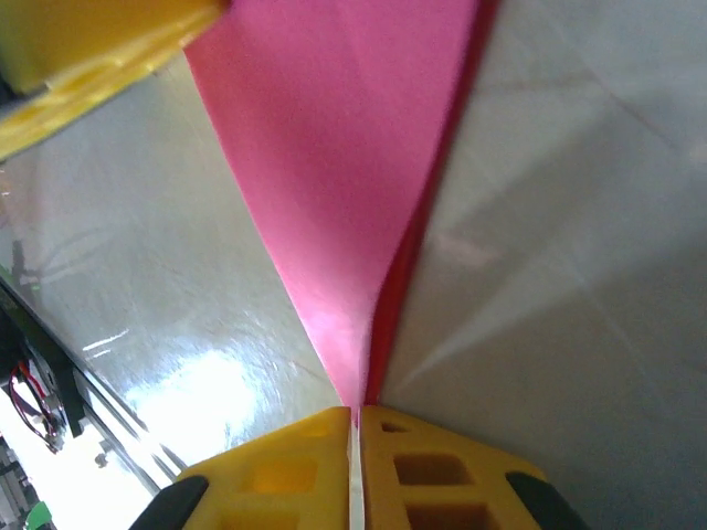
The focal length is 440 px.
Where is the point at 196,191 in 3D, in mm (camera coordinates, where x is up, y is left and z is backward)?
(19, 38, -107)

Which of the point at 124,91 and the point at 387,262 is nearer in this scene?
the point at 387,262

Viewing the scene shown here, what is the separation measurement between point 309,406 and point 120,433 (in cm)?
18.3

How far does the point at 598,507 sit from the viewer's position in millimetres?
64

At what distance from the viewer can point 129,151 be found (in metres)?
0.122

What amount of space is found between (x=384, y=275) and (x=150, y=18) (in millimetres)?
54

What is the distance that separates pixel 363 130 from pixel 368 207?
1.2cm

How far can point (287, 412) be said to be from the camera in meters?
0.113

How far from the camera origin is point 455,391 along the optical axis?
74 millimetres

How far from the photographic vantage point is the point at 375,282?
0.077 m

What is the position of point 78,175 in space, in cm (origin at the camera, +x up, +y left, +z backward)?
(3.3, 9.6, -15.3)

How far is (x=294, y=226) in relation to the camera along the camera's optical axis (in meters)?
0.087

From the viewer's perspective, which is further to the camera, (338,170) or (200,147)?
(200,147)

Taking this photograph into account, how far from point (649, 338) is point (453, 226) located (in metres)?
0.028

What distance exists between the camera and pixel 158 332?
0.152 meters

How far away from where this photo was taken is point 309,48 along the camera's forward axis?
0.227 ft

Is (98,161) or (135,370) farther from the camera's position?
(135,370)

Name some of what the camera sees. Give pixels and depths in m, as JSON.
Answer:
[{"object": "paper sheet", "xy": [343, 144], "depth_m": 0.072}, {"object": "tabletop", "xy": [574, 221], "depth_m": 0.053}]
